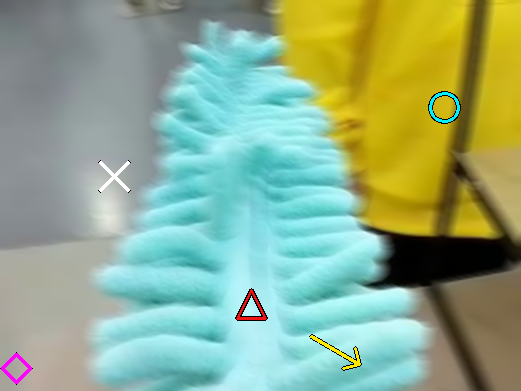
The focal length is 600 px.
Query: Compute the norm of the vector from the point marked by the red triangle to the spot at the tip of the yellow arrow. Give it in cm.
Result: around 2.3 centimetres
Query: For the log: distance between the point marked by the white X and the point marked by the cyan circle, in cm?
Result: around 168.3 centimetres
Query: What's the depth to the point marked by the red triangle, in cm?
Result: around 10.3 centimetres
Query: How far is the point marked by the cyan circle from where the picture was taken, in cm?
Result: around 68.8 centimetres
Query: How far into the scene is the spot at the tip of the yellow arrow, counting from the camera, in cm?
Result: around 9.0 centimetres
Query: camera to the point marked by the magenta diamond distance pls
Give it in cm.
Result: around 152.1 centimetres
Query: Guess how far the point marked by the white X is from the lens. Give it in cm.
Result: around 218.8 centimetres
